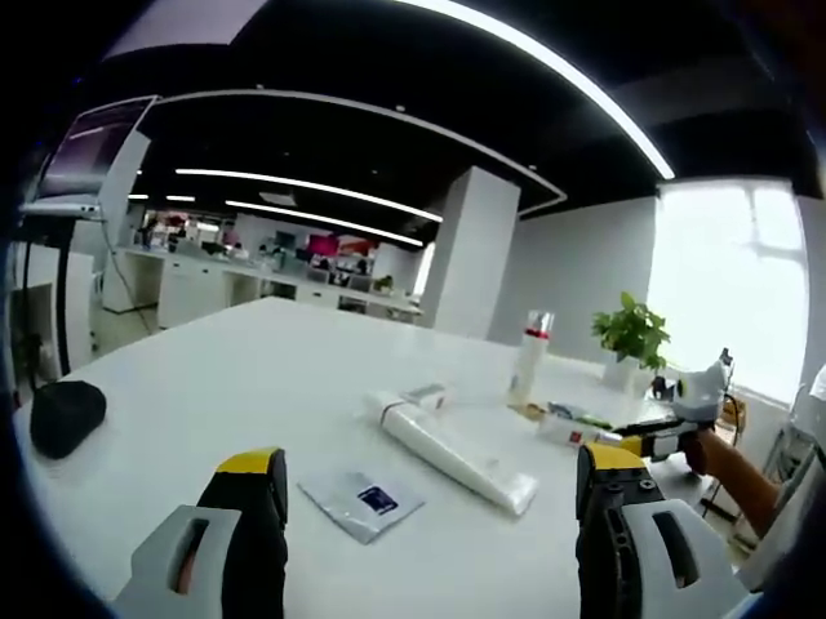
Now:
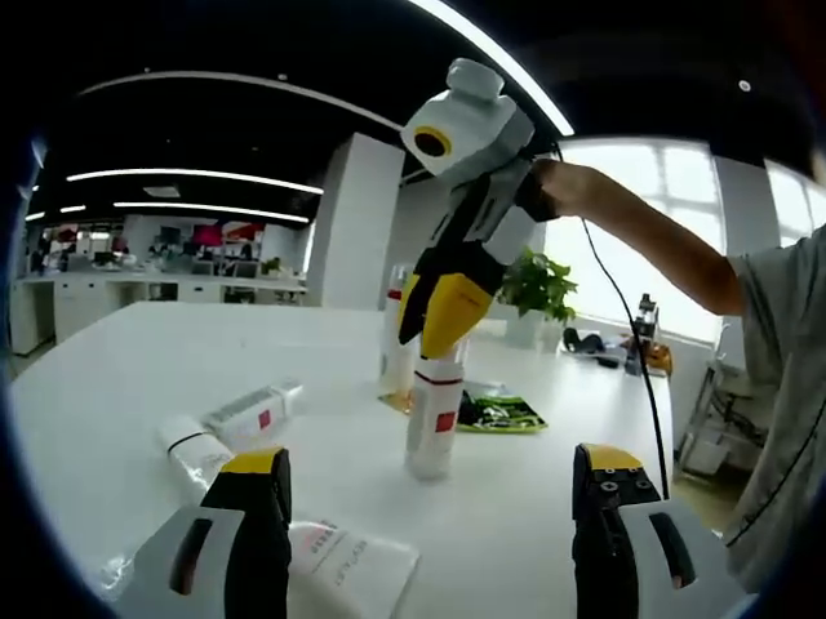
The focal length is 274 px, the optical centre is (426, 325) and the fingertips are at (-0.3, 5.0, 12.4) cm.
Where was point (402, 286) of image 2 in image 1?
[539, 327]
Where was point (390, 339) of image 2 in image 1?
[524, 365]
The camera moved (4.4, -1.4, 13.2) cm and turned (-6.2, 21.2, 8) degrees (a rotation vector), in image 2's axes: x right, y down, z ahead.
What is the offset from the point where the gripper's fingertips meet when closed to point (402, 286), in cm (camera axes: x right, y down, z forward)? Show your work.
Same point in image 1: (539, 327)
Lens distortion: too large to triangulate
Estimated depth ≈ 36.0 cm
Right of the camera = (x - centre x) * depth / focal length = (402 - 426) * 36.0 / 274 = -3.2 cm
Down from the camera = (y - centre y) * depth / focal length = (286 - 325) * 36.0 / 274 = -5.1 cm
From the fingertips = (right, down, depth) - fingertips = (-3.2, -5.1, 36.0) - (-0.3, 5.0, 12.4) = (-2.9, -10.1, 23.6) cm
Between the fingers? no
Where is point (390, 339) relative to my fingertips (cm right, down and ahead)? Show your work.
Same point in image 1: (524, 365)
Lens distortion: too large to triangulate
Estimated depth ≈ 35.7 cm
Right of the camera = (x - centre x) * depth / focal length = (390 - 426) * 35.7 / 274 = -4.7 cm
Down from the camera = (y - centre y) * depth / focal length = (339 - 325) * 35.7 / 274 = 1.8 cm
From the fingertips = (right, down, depth) - fingertips = (-4.7, 1.8, 35.7) - (-0.3, 5.0, 12.4) = (-4.4, -3.2, 23.3) cm
Between the fingers? no
